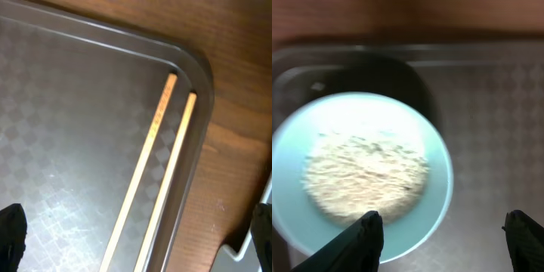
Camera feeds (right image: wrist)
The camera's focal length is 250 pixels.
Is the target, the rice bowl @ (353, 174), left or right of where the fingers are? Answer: left
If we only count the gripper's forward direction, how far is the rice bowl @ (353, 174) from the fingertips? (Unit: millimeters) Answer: 91 millimeters
